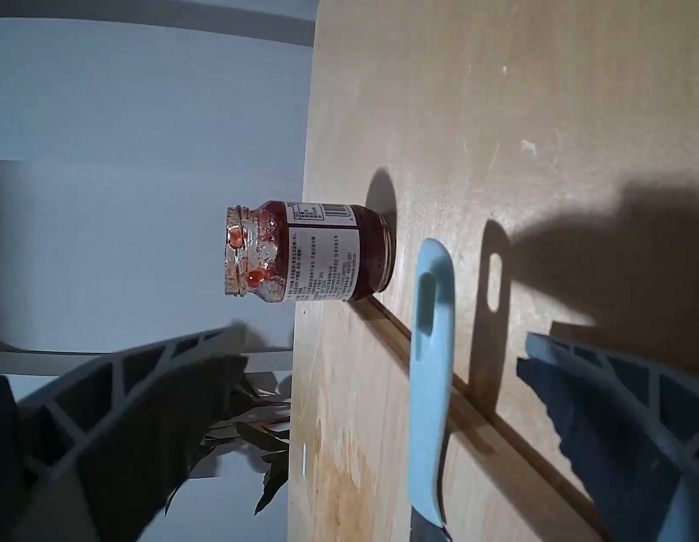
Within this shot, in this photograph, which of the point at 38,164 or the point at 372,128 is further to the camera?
the point at 38,164

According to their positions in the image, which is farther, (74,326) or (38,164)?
(74,326)

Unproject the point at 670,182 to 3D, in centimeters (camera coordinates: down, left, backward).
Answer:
(-1.8, -7.1, -8.2)

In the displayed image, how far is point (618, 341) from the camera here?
9.8cm

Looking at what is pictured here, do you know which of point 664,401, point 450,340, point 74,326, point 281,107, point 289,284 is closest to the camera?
point 664,401

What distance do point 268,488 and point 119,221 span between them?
1178mm

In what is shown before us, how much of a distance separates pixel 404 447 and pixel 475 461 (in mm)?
55

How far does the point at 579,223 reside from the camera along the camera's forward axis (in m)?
0.11

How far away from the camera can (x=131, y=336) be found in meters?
1.78

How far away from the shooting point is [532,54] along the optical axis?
0.402ft

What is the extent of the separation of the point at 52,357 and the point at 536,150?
2.06 metres

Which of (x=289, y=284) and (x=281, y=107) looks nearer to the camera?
(x=289, y=284)

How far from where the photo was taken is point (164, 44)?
135.3 centimetres

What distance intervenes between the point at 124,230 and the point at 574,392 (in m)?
1.85

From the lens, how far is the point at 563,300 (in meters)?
0.12

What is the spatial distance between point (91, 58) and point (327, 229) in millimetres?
1556

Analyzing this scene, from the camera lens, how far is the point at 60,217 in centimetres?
158.5

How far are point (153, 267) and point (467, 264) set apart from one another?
1.78m

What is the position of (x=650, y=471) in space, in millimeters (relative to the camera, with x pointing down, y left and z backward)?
(34, -48, -61)

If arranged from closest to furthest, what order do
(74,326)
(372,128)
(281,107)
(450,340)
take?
(450,340) → (372,128) → (281,107) → (74,326)

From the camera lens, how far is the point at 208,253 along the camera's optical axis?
177.2 centimetres

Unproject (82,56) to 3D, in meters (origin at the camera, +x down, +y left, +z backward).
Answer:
(-0.711, 0.926, -1.297)

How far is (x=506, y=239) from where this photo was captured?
0.462ft
